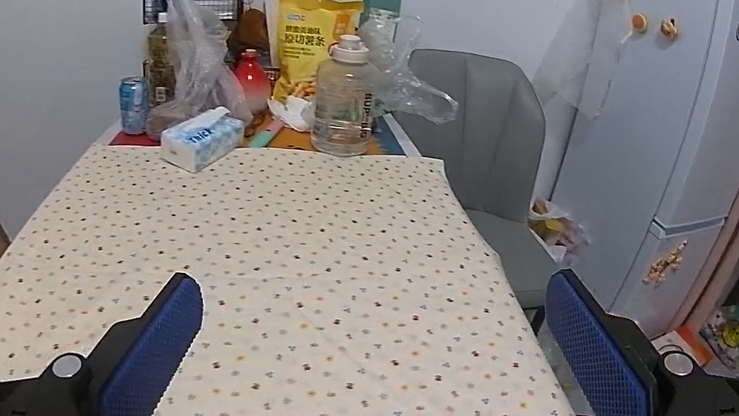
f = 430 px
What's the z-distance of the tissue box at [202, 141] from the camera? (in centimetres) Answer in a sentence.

Relative to the camera, the tissue box at [202, 141] sits at a depth of 69.1 centimetres.

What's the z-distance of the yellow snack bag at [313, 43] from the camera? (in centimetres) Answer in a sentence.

Relative to the camera, the yellow snack bag at [313, 43] sits at a depth of 97.9 centimetres.

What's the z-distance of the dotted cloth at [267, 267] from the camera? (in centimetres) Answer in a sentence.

Relative to the camera, the dotted cloth at [267, 267] sits at a depth of 51.1 centimetres.

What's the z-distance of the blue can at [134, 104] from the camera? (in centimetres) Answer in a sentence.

Relative to the camera, the blue can at [134, 104] sits at a depth of 77.4 centimetres.

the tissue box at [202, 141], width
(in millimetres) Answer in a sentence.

The tissue box at [202, 141] has a width of 85 millimetres.

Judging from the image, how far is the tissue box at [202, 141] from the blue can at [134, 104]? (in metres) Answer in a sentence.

The segment joining the tissue box at [202, 141] and the blue can at [134, 104] has a length of 0.224 metres.

